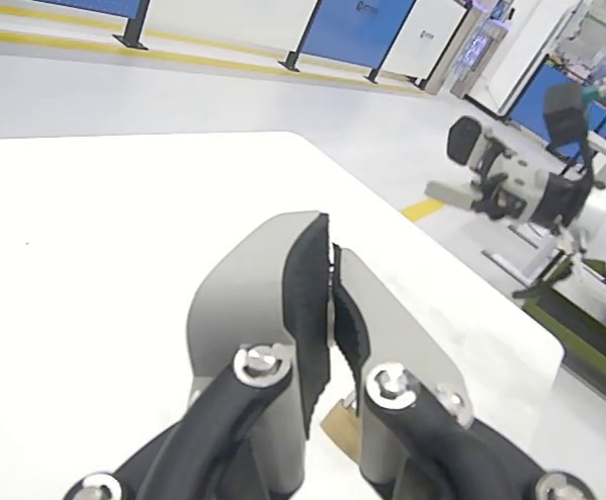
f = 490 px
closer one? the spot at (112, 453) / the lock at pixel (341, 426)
That's the spot at (112, 453).

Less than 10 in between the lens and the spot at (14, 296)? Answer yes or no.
No

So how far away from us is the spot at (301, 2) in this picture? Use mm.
Close to 3444 mm.

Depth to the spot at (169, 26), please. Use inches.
That's 109.7 in.

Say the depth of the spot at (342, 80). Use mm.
I'd estimate 4105 mm.

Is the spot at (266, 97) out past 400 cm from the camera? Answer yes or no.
No

